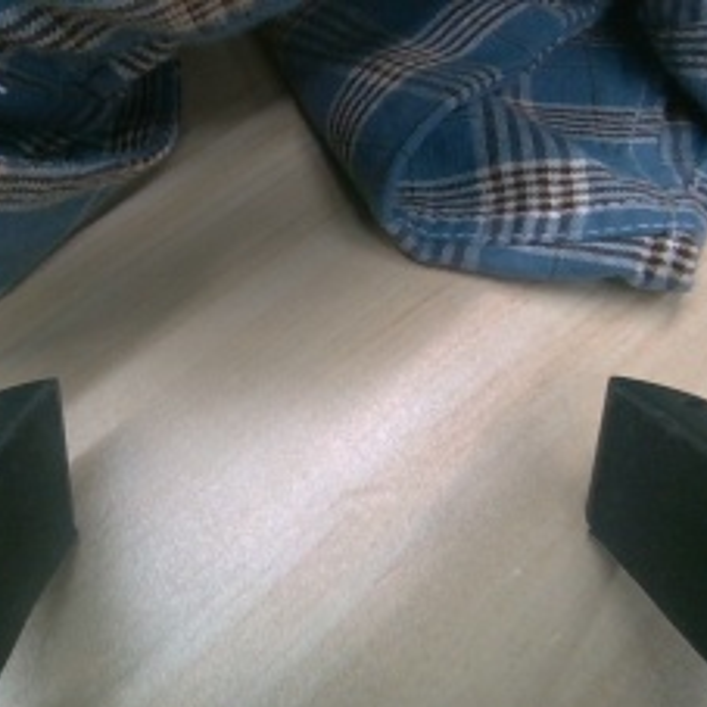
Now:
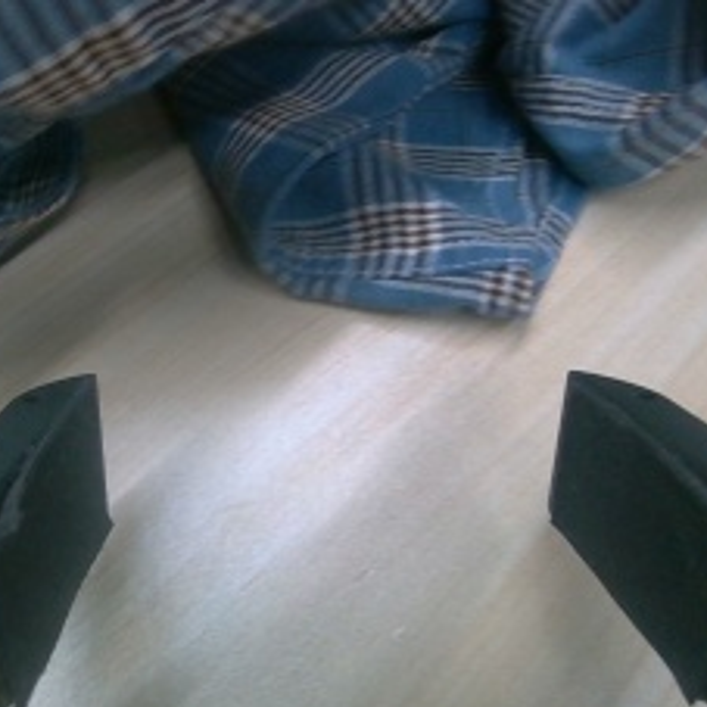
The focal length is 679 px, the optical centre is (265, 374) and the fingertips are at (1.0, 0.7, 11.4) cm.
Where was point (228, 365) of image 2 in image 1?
[348, 335]
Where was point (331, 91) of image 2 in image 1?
[455, 41]
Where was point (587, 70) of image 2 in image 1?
out of view
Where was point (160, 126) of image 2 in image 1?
[261, 77]
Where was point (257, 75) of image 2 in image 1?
[373, 22]
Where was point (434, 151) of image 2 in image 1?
[564, 110]
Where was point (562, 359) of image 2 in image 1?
out of view
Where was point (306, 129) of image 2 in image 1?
[436, 77]
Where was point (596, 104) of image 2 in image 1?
out of view
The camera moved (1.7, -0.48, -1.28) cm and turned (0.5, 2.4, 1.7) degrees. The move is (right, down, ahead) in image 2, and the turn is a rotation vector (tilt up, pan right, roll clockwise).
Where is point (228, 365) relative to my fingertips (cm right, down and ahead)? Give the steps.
Match in image 1: (348, 335)
Lens distortion: small
Without the rotation = (348, 335) rotated by (-0.5, -2.4, -1.7) degrees = (318, 339)
Shift in x = 318 - 228 = 90 px
Pixels from centre = 318 - 265 = 53 px
Depth = (focal length × move right - pixels from centre × move ahead) / shift = (679 × 1.7 - 53 × (-1.28)) / 90 = (1154.3 - (-67.84)) / 90 = 1222.14 / 90 = 13.6 cm
Right of the camera = (x - centre x) × depth / focal length = (228 - 265) × 13.6 / 679 = -0.7 cm
Down from the camera = (y - centre y) × depth / focal length = (365 - 374) × 13.6 / 679 = -0.2 cm
From the fingertips = (right, down, depth) - fingertips = (-0.7, -0.2, 13.6) - (1.0, 0.7, 11.4) = (-1.7, -0.9, 2.2) cm
Between the fingers? no
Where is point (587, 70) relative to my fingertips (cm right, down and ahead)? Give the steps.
Match in image 1: out of view, so can't triangulate
Estimated depth ≈ 15.1 cm
Right of the camera = (x - centre x) × depth / focal length = (587 - 265) × 15.1 / 679 = 7.2 cm
Down from the camera = (y - centre y) × depth / focal length = (70 - 374) × 15.1 / 679 = -6.8 cm
From the fingertips = (right, down, depth) - fingertips = (7.2, -6.8, 15.1) - (1.0, 0.7, 11.4) = (6.2, -7.5, 3.7) cm
Between the fingers? no
